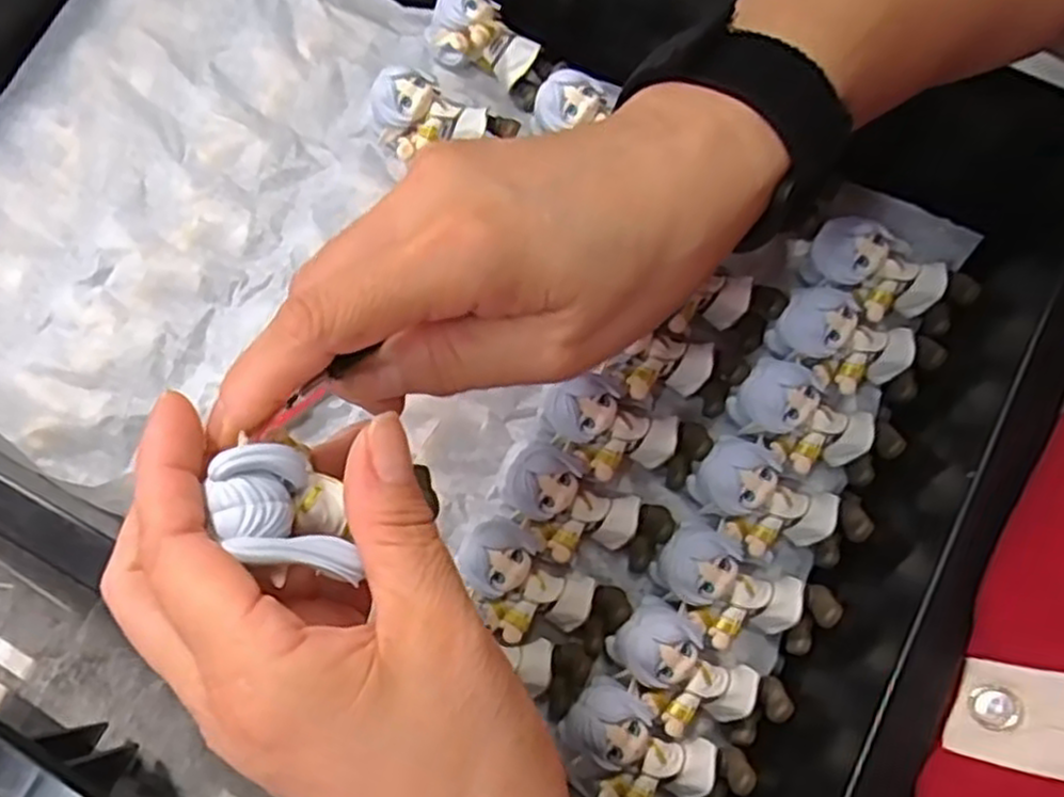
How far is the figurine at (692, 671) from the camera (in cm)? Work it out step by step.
Edges: (635, 609), (786, 719)
True span ≈ 6.6 cm
Apparent span = √((786 - 635)² + (719 - 609)²) = 187 px
Focal length ≈ 790 px
Depth = focal length × true span / apparent span = 790 × 6.6 / 187 = 27.9 cm
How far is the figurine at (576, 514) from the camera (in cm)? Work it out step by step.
Edges: (504, 474), (654, 558)
True span ≈ 6.5 cm
Apparent span = √((654 - 504)² + (558 - 474)²) = 172 px
Depth = focal length × true span / apparent span = 790 × 6.5 / 172 = 29.9 cm
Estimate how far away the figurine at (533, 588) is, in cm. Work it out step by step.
Edges: (462, 539), (613, 633)
True span ≈ 6.6 cm
Apparent span = √((613 - 462)² + (633 - 539)²) = 178 px
Depth = focal length × true span / apparent span = 790 × 6.6 / 178 = 29.3 cm
